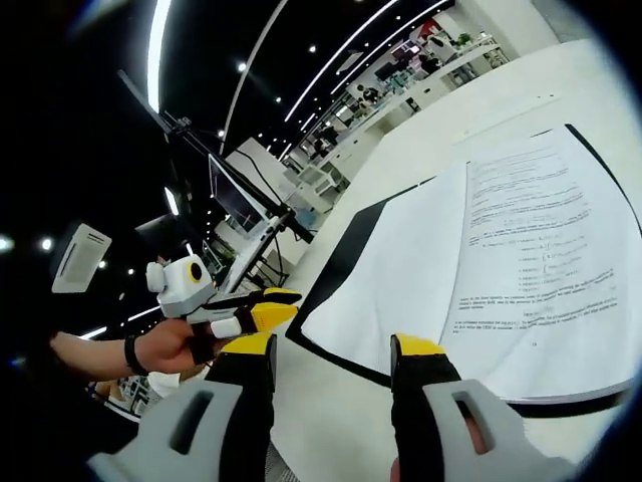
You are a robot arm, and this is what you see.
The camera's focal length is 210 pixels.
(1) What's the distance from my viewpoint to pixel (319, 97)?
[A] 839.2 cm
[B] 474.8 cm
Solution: B
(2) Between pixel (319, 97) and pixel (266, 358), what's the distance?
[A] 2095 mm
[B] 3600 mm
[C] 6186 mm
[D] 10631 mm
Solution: C
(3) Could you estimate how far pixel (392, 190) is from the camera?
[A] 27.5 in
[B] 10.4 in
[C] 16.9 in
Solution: C
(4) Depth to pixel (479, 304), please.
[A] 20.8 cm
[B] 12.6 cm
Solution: B
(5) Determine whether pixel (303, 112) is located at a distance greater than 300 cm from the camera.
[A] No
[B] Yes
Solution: B
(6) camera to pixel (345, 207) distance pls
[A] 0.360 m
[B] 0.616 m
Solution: B
